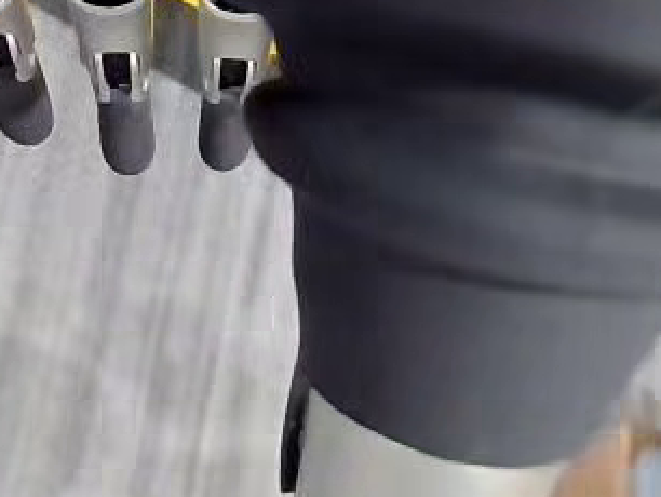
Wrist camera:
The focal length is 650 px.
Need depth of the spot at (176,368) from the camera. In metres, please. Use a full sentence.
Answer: The estimated depth of the spot at (176,368) from the camera is 0.652 metres.
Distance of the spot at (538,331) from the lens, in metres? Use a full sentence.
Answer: The camera is separated from the spot at (538,331) by 0.073 metres.
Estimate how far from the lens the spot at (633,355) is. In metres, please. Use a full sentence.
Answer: The estimated depth of the spot at (633,355) from the camera is 0.080 metres.
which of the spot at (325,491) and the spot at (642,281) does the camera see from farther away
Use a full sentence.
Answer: Comparing the spot at (325,491) with the spot at (642,281), the object at greater depth is the spot at (325,491).
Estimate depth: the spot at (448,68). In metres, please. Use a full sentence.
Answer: The range from the camera to the spot at (448,68) is 0.062 metres.
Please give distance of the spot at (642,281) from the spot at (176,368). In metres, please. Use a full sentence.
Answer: The distance separating the spot at (642,281) and the spot at (176,368) is roughly 0.622 metres.
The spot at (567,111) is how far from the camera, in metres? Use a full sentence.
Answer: From the viewpoint of this photo, the spot at (567,111) is 0.063 metres away.
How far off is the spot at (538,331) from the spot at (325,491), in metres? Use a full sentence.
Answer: A straight line from the spot at (325,491) to the spot at (538,331) would be 0.040 metres long.
